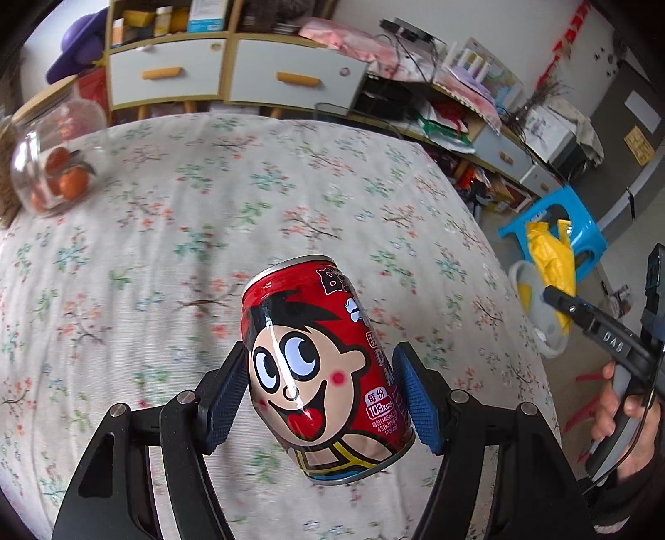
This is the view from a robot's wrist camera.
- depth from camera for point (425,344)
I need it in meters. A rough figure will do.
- ~0.19m
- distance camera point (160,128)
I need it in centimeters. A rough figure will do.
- ~23cm
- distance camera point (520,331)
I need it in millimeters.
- ~239mm
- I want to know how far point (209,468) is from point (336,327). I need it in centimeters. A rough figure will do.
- ~12cm
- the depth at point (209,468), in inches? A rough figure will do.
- ~4in
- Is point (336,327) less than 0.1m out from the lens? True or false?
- True
